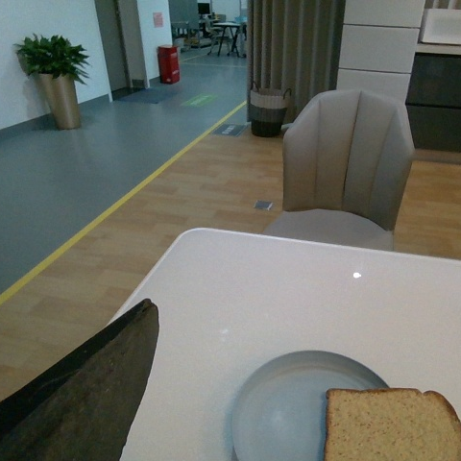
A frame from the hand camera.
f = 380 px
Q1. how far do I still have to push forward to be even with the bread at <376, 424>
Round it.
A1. Still 18 centimetres.

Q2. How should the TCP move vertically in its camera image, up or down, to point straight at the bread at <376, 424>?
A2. Down in the wrist-cam view.

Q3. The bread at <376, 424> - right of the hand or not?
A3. Yes

